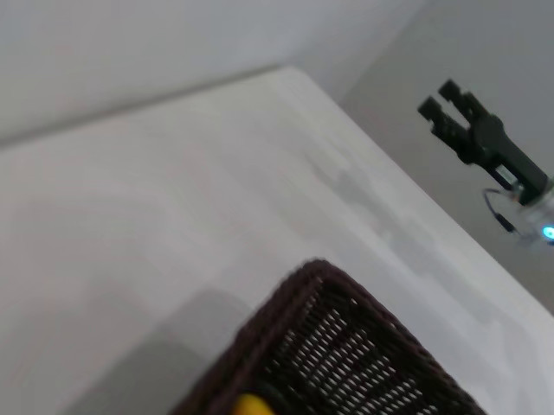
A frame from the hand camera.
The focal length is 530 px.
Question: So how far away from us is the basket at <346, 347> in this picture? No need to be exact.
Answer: 16 in.

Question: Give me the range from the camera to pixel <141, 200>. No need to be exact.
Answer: 19 in.

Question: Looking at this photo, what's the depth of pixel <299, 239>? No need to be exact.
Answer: 22 in.

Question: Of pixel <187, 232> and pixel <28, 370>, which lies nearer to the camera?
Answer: Pixel <28, 370>.

